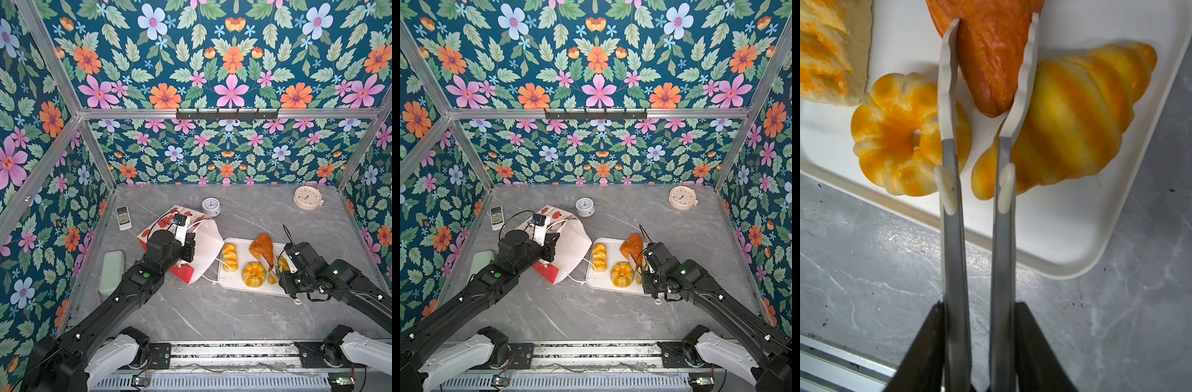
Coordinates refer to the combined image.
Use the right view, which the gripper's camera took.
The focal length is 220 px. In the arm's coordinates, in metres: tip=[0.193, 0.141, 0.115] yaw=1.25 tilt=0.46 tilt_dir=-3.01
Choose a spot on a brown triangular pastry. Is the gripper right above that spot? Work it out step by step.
Brown triangular pastry: at (989, 58)
Going straight down, the gripper lands at: (975, 314)
Offset right in the picture ≈ -0.003 m
Offset up in the picture ≈ 0.126 m
Picture right, in the arm's axes = (cos(yaw), sin(yaw)) = (cos(1.25), sin(1.25)) = (0.315, 0.949)
Picture up, in the arm's axes = (-sin(yaw), cos(yaw)) = (-0.949, 0.315)
Move = offset right × picture right + offset up × picture up = -0.003 × (0.315, 0.949) + 0.126 × (-0.949, 0.315) = (-0.121, 0.037) m
Target = tip + move = (0.193, 0.141) + (-0.121, 0.037) = (0.072, 0.178) m
Distance to move = √((-0.121)² + 0.037²) = 0.127 m
Lined up (within 0.02 m)? 0.127 ≥ 0.02, so no
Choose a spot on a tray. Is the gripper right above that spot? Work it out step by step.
Tray: at (1058, 236)
Going straight down, the gripper lands at: (975, 314)
Offset right in the picture ≈ 0.048 m
Offset up in the picture ≈ 0.007 m
Picture right, in the arm's axes = (cos(yaw), sin(yaw)) = (cos(1.25), sin(1.25)) = (0.315, 0.949)
Picture up, in the arm's axes = (-sin(yaw), cos(yaw)) = (-0.949, 0.315)
Move = offset right × picture right + offset up × picture up = 0.048 × (0.315, 0.949) + 0.007 × (-0.949, 0.315) = (0.008, 0.048) m
Target = tip + move = (0.193, 0.141) + (0.008, 0.048) = (0.201, 0.189) m
Distance to move = √(0.008² + 0.048²) = 0.049 m
Lined up (within 0.02 m)? 0.049 ≥ 0.02, so no
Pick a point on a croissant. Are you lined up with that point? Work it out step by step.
Croissant: at (1075, 113)
Going straight down, the gripper lands at: (975, 314)
Offset right in the picture ≈ 0.049 m
Offset up in the picture ≈ 0.090 m
Picture right, in the arm's axes = (cos(yaw), sin(yaw)) = (cos(1.25), sin(1.25)) = (0.315, 0.949)
Picture up, in the arm's axes = (-sin(yaw), cos(yaw)) = (-0.949, 0.315)
Move = offset right × picture right + offset up × picture up = 0.049 × (0.315, 0.949) + 0.090 × (-0.949, 0.315) = (-0.070, 0.075) m
Target = tip + move = (0.193, 0.141) + (-0.070, 0.075) = (0.123, 0.216) m
Distance to move = √((-0.070)² + 0.075²) = 0.103 m
Lined up (within 0.02 m)? 0.103 ≥ 0.02, so no
